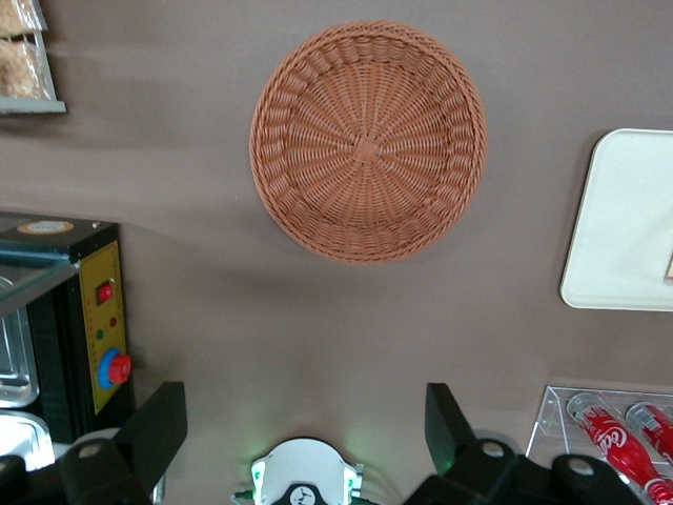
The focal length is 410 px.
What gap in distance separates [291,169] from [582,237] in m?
0.435

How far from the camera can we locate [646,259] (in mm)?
612

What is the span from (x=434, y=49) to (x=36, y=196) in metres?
0.576

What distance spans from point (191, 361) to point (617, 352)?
0.701 metres

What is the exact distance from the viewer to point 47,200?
582 mm

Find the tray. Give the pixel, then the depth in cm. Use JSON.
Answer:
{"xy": [620, 230], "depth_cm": 59.7}

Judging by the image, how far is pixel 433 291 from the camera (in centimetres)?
63.0

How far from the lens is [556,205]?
58.7cm

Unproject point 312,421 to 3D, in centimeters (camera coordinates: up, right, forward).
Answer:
(-28.5, -4.6, 71.0)

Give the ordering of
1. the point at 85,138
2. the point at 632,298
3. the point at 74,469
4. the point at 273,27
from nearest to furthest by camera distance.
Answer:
the point at 74,469 → the point at 273,27 → the point at 85,138 → the point at 632,298

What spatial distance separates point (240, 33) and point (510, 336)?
592 millimetres

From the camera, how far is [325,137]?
0.541 metres

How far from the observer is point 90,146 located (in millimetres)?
558

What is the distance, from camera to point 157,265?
61.5 cm

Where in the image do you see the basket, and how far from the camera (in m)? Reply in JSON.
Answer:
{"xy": [369, 139], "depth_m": 0.541}

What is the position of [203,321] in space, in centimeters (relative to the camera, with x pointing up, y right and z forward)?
(-10.1, -21.6, 64.6)

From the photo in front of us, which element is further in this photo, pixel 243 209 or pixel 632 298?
pixel 632 298

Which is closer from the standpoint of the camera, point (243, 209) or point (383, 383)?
point (243, 209)

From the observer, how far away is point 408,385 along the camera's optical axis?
2.250ft
